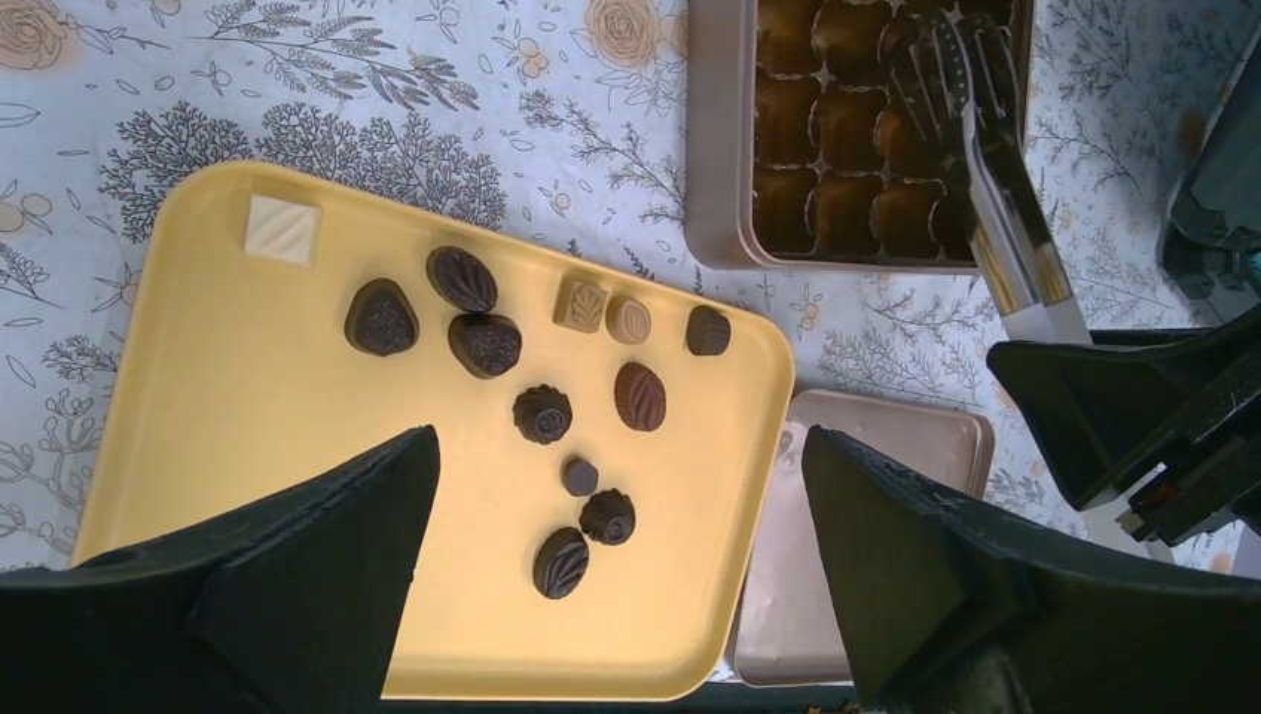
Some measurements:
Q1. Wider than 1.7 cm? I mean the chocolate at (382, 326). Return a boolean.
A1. True

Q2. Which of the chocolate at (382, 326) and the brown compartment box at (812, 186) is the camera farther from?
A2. The brown compartment box

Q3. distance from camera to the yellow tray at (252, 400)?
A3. 26.9 cm

